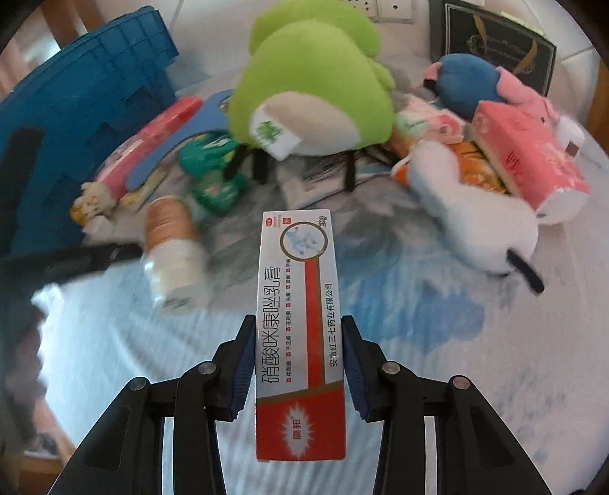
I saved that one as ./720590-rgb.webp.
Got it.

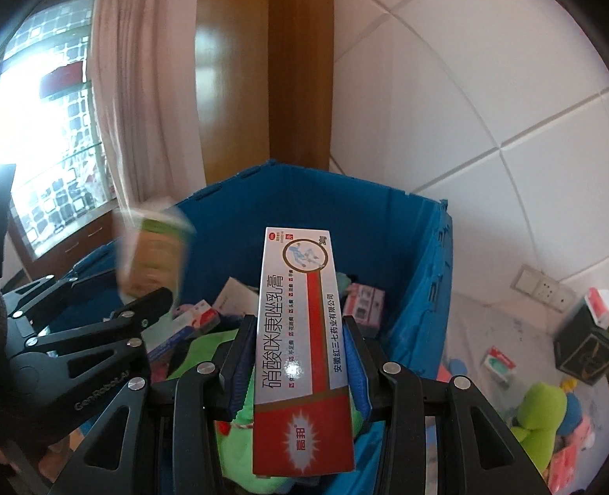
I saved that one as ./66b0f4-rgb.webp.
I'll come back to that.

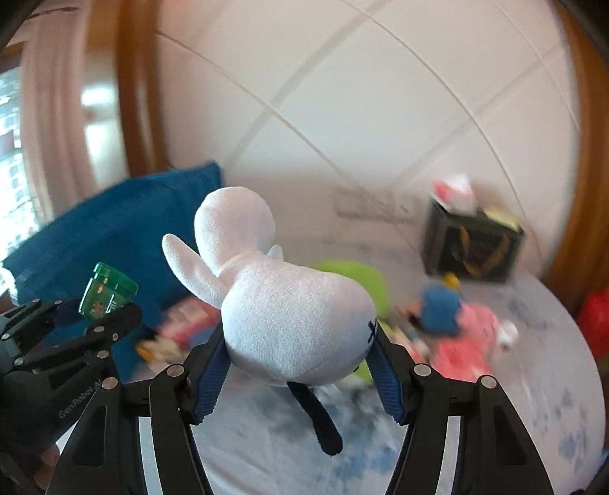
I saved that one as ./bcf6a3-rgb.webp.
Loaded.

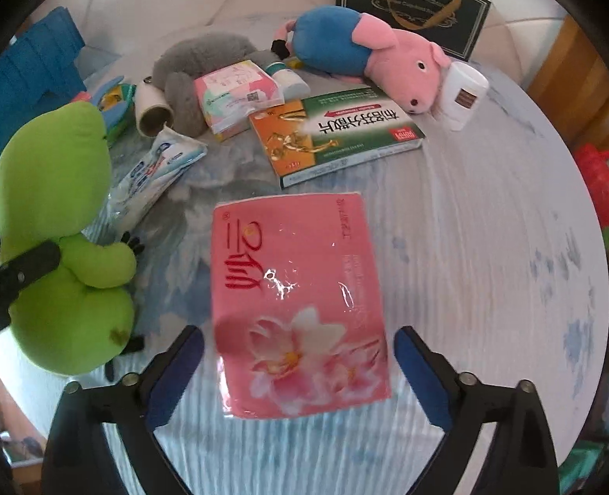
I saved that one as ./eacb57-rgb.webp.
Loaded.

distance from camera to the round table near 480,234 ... 17.6 centimetres
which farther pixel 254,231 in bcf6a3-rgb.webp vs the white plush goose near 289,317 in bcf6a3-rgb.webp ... Pixel 254,231 in bcf6a3-rgb.webp
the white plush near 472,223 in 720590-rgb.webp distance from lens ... 13.3 centimetres
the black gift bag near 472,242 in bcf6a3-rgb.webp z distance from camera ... 51.4 centimetres
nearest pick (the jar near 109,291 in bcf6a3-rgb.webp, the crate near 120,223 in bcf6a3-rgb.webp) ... The jar
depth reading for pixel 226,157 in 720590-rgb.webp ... 24.1 centimetres
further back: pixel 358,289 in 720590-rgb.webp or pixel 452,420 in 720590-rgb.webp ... Pixel 358,289 in 720590-rgb.webp
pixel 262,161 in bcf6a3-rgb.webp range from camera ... 73.1 centimetres
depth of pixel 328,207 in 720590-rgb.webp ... 20.9 centimetres
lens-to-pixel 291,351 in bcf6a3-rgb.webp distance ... 8.4 centimetres
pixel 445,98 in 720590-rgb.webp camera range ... 22.3 centimetres
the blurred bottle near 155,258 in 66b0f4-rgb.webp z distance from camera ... 14.6 centimetres
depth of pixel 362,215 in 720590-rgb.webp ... 19.8 centimetres
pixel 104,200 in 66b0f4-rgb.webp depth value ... 110.4 centimetres
